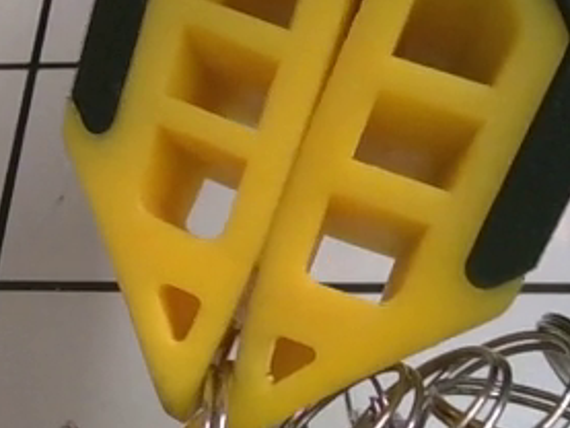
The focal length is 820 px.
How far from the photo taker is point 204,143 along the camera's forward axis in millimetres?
88

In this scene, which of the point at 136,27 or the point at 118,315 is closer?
the point at 136,27

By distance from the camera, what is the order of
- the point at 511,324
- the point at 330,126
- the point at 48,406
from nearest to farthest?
the point at 330,126 → the point at 48,406 → the point at 511,324

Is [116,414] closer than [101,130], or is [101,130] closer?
[101,130]

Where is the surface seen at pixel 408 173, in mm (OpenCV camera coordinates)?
(14, -5, 100)

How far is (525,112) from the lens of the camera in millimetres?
83

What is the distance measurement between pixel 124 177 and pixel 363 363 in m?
0.03

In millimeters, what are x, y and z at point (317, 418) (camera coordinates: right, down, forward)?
(9, 59, 240)

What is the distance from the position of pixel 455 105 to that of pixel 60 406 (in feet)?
0.62

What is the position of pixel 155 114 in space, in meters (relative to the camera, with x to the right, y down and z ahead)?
(-0.014, -0.011, 0.088)

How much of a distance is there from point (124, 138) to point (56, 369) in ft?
0.57

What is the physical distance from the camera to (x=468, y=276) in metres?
0.09

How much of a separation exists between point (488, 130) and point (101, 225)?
0.04 m

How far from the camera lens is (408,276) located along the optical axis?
88mm

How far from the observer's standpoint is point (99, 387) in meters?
0.24

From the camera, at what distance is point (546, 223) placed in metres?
0.08

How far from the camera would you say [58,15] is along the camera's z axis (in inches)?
13.10

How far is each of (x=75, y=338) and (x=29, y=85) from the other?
113mm

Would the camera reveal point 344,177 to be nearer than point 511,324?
Yes

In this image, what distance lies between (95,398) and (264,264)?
0.17 metres

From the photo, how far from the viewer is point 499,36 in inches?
3.35

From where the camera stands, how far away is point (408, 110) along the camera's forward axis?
86 mm

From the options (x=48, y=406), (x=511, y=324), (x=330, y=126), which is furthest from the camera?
(x=511, y=324)
